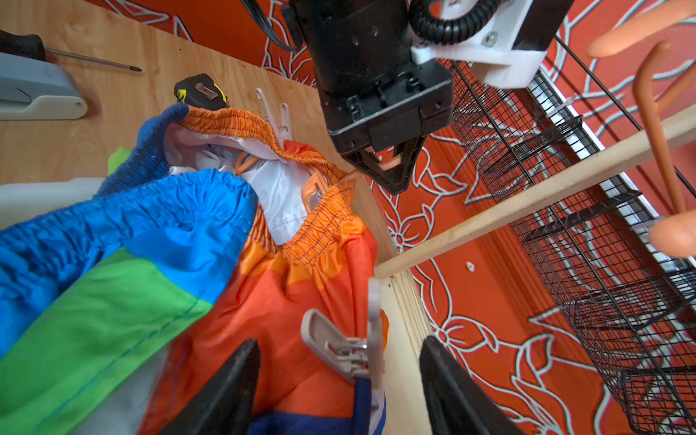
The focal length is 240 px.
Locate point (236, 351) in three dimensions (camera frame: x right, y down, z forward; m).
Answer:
(-0.036, 0.044, 0.083)

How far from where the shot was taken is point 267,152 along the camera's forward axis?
25.1 centimetres

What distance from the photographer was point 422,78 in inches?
4.67

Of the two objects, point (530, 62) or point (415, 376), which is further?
point (415, 376)

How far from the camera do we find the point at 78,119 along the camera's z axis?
1.032 feet

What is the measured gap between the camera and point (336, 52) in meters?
0.118

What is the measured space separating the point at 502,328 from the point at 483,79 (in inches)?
20.41

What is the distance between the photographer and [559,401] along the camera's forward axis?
17.31 inches

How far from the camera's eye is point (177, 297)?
0.089 m

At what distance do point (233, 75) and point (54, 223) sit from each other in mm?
515

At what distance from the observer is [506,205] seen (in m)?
0.277

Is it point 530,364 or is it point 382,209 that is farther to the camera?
point 382,209

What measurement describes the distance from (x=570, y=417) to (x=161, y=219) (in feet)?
2.207

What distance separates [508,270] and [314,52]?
0.545 metres

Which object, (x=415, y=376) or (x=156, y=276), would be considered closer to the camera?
(x=156, y=276)

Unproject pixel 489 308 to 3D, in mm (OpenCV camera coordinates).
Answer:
(317, 192, 519)

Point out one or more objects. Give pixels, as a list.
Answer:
- pale pink plastic clothespin (346, 349)

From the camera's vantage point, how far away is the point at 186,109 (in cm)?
18.0
